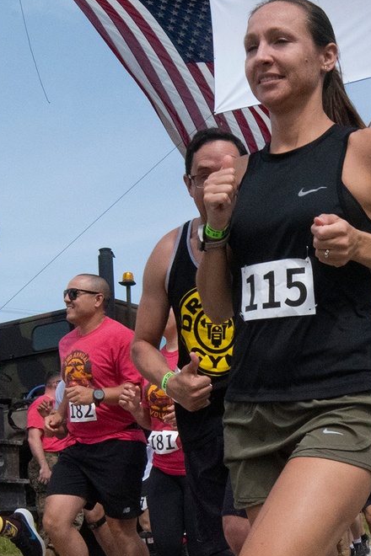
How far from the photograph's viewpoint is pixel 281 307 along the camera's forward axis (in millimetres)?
2562

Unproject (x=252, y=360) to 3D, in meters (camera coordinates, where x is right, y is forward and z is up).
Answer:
(0.16, 2.60, -0.20)

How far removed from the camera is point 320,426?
242 cm

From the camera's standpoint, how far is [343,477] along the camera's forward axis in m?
2.34

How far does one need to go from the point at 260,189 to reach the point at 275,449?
0.64 m

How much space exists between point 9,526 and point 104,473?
1515mm

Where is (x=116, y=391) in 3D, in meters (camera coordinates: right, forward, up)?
(-0.36, 5.74, -0.60)

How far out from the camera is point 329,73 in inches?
116

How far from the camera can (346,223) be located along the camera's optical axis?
2317mm

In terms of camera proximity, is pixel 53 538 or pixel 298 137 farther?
pixel 53 538

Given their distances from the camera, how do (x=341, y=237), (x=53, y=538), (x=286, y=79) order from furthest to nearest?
(x=53, y=538) → (x=286, y=79) → (x=341, y=237)

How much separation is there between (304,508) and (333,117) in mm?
1153

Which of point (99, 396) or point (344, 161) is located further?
point (99, 396)

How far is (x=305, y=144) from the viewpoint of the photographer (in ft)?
9.10

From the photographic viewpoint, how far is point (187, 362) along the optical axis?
4.52m

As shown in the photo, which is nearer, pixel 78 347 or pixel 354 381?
pixel 354 381

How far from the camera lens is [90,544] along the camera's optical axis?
9.29 meters

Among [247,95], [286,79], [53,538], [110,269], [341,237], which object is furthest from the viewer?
[110,269]

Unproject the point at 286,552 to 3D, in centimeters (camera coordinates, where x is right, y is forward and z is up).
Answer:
(21, 220, -56)

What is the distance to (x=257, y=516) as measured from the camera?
2502 mm

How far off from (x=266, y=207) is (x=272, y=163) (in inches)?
7.6

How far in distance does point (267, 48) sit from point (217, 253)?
54 centimetres

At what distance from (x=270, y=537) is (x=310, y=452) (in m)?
0.23
